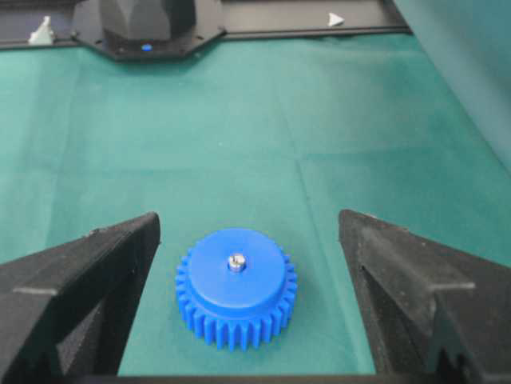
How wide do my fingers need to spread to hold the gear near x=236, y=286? Measured across, the gear near x=236, y=286 comes to 8.7 cm.
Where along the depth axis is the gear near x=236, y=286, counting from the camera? Along the camera's viewing axis, the gear near x=236, y=286 is 36.0 cm out.
